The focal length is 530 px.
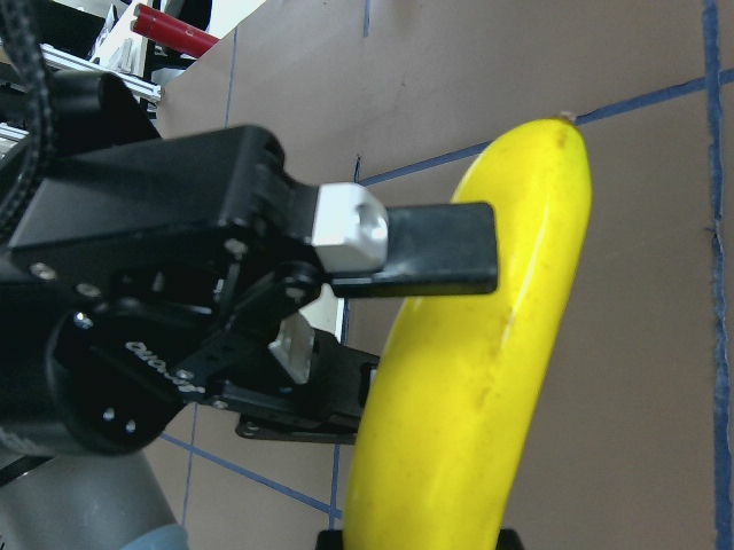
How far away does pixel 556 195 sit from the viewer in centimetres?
12.8

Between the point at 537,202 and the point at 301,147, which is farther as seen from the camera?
the point at 301,147

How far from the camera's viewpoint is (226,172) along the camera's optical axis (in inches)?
4.76

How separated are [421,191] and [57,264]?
485 mm

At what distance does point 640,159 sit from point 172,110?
1.12 metres

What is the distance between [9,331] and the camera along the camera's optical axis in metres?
0.15

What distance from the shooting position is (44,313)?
0.481 ft

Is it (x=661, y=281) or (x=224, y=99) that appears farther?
(x=224, y=99)

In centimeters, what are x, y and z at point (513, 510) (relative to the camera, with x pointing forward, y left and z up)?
(45.0, -12.3, -20.2)

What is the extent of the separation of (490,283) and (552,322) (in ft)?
0.06

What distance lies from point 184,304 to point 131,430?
5.1 cm

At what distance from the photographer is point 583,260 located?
43.5cm

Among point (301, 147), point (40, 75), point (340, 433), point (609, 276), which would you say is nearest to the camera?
point (40, 75)

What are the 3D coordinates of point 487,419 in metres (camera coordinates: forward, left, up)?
(0.118, -0.027, -0.033)

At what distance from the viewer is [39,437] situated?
0.502ft

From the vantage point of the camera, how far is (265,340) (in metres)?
0.17

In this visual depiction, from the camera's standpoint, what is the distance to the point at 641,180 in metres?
0.41

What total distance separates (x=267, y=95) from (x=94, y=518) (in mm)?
783

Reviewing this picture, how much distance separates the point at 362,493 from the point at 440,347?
0.04m

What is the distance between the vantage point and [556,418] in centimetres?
43.2

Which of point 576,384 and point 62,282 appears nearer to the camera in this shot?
point 62,282

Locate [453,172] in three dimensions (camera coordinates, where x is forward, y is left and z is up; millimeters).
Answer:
(556, -89, 106)

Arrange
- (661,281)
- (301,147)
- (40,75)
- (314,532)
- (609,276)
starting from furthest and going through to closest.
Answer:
(301,147)
(314,532)
(609,276)
(661,281)
(40,75)
